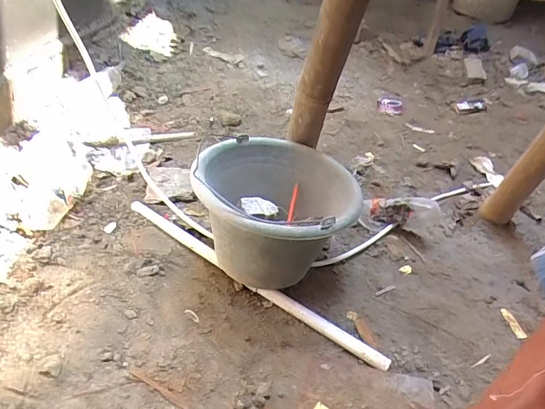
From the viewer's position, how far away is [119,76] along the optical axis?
3.569ft

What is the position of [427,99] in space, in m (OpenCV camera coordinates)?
(0.474, -0.322, 1.315)

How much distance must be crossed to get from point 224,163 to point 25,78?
20.97 inches

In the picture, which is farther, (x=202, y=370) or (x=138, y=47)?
(x=138, y=47)

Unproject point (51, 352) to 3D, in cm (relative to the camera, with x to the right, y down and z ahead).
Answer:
(-29.5, 19.7, 57.1)

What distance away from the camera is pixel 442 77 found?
1.477 m

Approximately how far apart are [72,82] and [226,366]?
0.810 metres

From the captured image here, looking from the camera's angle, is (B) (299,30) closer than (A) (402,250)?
No

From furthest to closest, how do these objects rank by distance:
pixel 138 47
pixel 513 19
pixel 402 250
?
pixel 513 19 > pixel 138 47 > pixel 402 250

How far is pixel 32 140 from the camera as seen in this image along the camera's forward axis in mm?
872

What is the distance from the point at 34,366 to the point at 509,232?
2.838 feet

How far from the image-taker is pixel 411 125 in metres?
1.182

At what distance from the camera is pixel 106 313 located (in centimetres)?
63.3

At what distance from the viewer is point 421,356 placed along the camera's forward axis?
62.6cm

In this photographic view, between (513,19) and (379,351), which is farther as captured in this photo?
(513,19)

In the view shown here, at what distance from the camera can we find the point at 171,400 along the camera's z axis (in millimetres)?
542

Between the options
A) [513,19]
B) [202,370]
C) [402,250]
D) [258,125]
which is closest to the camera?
[202,370]

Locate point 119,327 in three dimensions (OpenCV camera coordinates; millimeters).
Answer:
(-222, 178, 621)

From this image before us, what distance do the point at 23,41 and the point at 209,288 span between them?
26.27 inches

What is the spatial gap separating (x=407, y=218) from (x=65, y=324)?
60.1 cm

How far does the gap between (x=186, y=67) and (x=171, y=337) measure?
0.846 m

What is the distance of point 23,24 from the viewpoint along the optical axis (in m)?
0.902

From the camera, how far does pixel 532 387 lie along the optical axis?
14.08 inches
